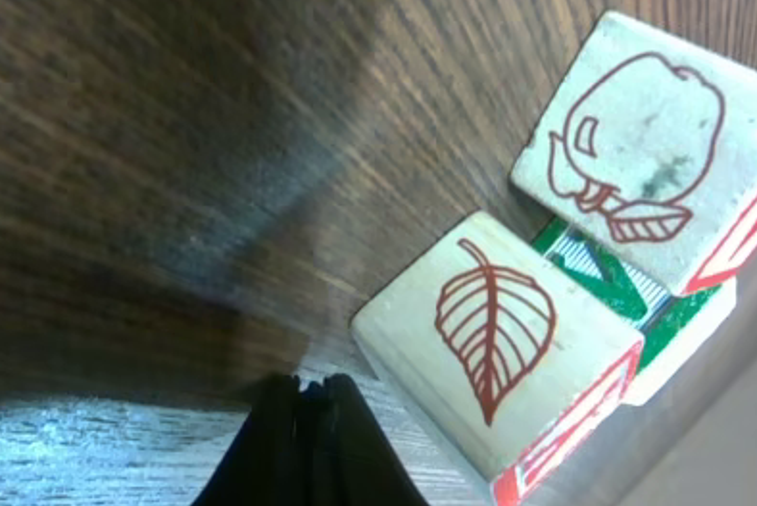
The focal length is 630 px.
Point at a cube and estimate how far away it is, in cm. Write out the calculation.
Pixel: (673, 154)
Edges: (609, 250), (733, 63)
Size in the image = sqrt((733 - 609)**2 + (250 - 63)**2) = 224 px
True size ~ 2.9 cm
Depth = focal length * true size / size in the image = 630 * 2.9 / 224 = 8.2 cm
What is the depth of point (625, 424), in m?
0.38
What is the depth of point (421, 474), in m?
0.17
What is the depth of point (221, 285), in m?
0.07
